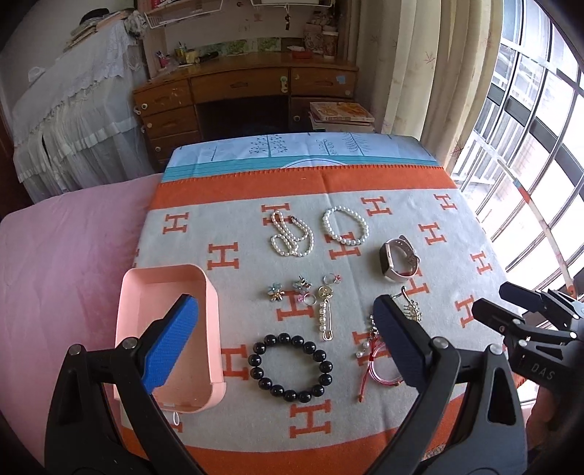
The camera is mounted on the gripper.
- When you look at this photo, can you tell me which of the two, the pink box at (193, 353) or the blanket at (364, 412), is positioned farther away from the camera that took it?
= pink box
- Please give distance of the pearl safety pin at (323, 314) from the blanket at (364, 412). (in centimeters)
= 13.9
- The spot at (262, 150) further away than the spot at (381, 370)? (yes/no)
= yes
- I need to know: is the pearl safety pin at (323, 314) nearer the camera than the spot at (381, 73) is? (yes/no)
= yes
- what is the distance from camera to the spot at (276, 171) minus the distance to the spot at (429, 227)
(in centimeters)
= 8.3
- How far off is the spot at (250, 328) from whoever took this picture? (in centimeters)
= 25.1
